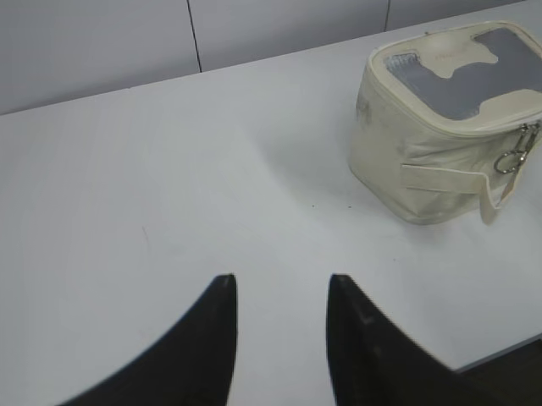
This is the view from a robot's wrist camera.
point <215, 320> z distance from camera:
9 centimeters.
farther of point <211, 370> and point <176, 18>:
Point <176, 18>.
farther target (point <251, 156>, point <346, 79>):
Point <346, 79>.
